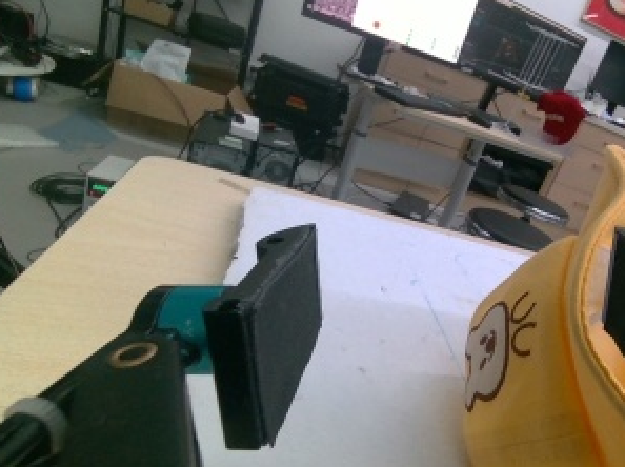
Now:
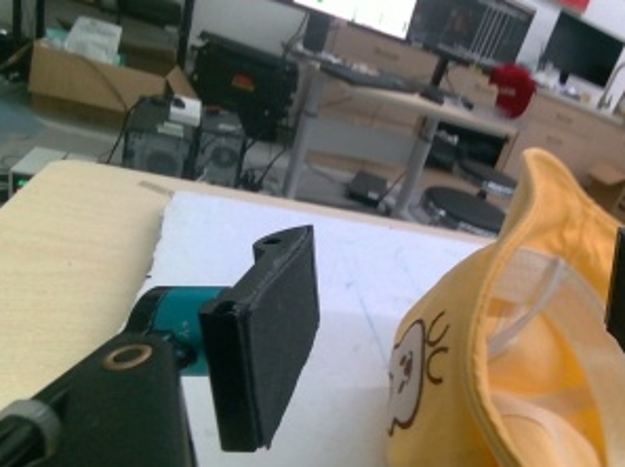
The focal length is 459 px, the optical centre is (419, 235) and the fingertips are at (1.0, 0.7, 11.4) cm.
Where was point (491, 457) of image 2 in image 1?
[586, 419]
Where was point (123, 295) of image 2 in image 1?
[210, 274]
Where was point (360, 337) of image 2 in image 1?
[428, 329]
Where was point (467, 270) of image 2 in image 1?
[549, 257]
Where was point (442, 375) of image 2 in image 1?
[530, 348]
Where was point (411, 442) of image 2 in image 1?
[495, 413]
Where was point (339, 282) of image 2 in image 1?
[405, 279]
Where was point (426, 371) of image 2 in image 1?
[511, 345]
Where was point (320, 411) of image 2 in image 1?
[394, 389]
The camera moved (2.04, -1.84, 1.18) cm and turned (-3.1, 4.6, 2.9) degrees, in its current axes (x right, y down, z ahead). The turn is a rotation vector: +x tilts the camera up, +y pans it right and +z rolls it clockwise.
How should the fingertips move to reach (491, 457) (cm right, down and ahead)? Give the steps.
Match in image 1: (586, 419)
Lens distortion: small
Without the rotation = (586, 419) rotated by (3.1, -4.6, -2.9) degrees = (551, 379)
Disparity in y = 379 - 457 = -78 px
Pixels from centre = 379 - 235 = 144 px
Depth = (focal length * move down - pixels from centre * move ahead) / disparity = (459 * (-1.84) - 144 * 1.18) / (-78) = (-844.56 - 169.92) / (-78) = -1014.48 / (-78) = 13.0 cm
Right of the camera = (x - centre x) * depth / focal length = (491 - 419) * 13.0 / 459 = 2.0 cm
Down from the camera = (y - centre y) * depth / focal length = (457 - 235) * 13.0 / 459 = 6.3 cm
Offset = (right, down, depth) - fingertips = (2.0, 6.3, 13.0) - (1.0, 0.7, 11.4) = (1.0, 5.6, 1.6) cm
Between the fingers? no
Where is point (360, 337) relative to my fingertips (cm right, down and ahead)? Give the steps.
Match in image 1: (428, 329)
Lens distortion: small
Without the rotation = (428, 329) rotated by (3.1, -4.6, -2.9) degrees = (395, 304)
Disparity in x = 395 - 360 = 35 px
Pixels from centre = 395 - 419 = -24 px
Depth = (focal length * move right - pixels from centre * move ahead) / disparity = (459 * 2.04 - (-24) * 1.18) / 35 = (936.36 - (-28.32)) / 35 = 964.68 / 35 = 27.6 cm
Right of the camera = (x - centre x) * depth / focal length = (360 - 419) * 27.6 / 459 = -3.5 cm
Down from the camera = (y - centre y) * depth / focal length = (337 - 235) * 27.6 / 459 = 6.1 cm
Offset = (right, down, depth) - fingertips = (-3.5, 6.1, 27.6) - (1.0, 0.7, 11.4) = (-4.5, 5.4, 16.2) cm
Between the fingers? no
